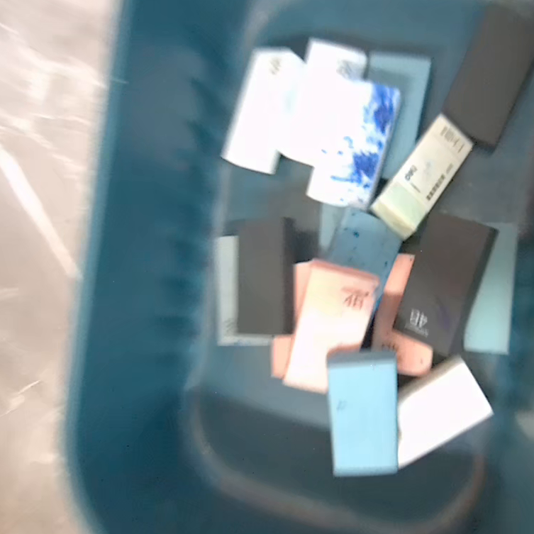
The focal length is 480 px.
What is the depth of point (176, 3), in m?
0.175
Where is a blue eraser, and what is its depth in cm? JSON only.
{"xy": [362, 374], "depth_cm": 16.5}
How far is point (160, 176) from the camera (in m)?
0.186
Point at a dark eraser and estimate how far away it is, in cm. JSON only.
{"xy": [508, 40], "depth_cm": 17.8}
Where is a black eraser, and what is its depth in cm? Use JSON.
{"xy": [262, 235], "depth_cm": 19.0}
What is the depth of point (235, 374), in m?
0.218
